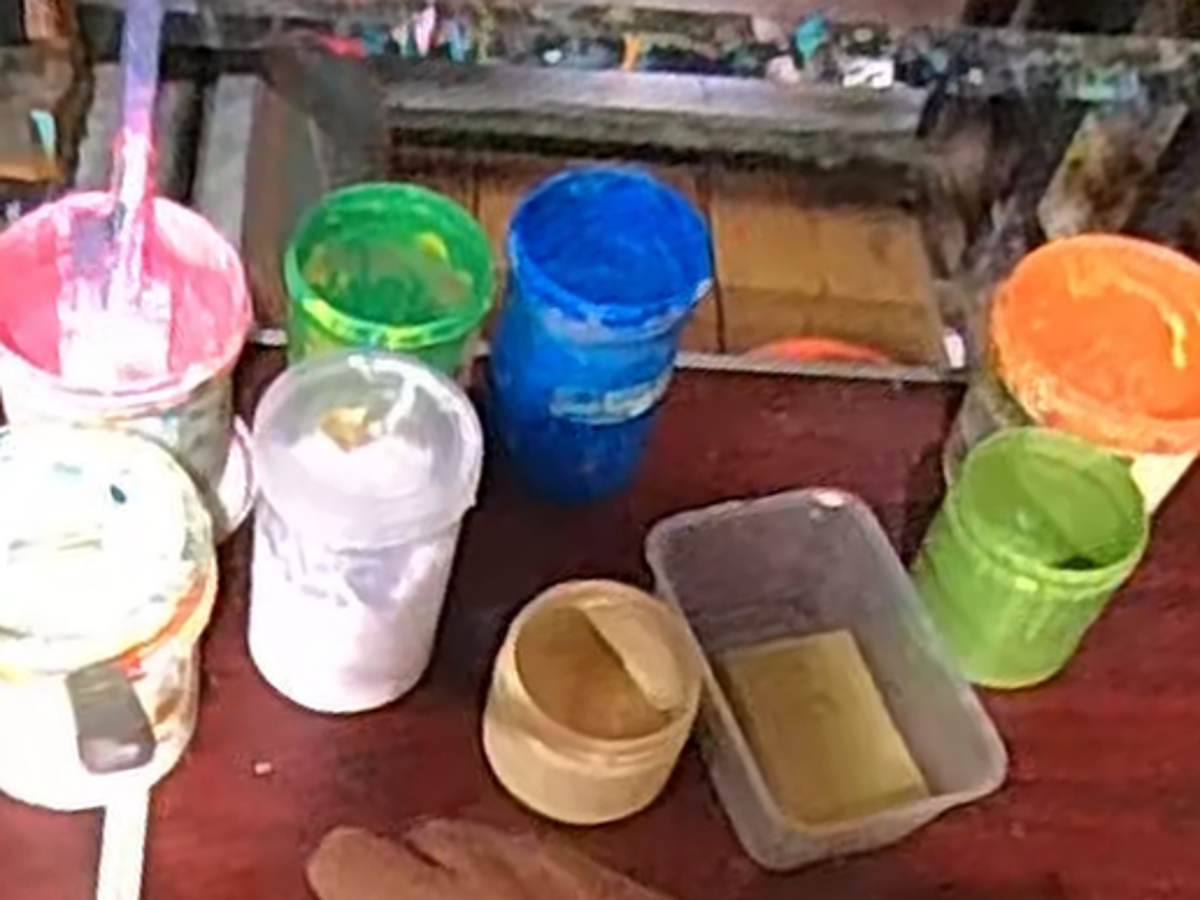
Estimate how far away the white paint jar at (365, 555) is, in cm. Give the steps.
Edges: (367, 351), (362, 714)
Real size ~ 16.7 cm
Apparent size = sqrt((367 - 362)**2 + (714 - 351)**2) = 363 px
Focal length ~ 1820 px
Depth = focal length * real size / apparent size = 1820 * 16.7 / 363 = 83.7 cm
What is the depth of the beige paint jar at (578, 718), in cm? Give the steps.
Edges: (591, 580), (591, 827)
Real size ~ 11.6 cm
Apparent size = 827 - 580 = 247 px
Depth = focal length * real size / apparent size = 1820 * 11.6 / 247 = 85.5 cm
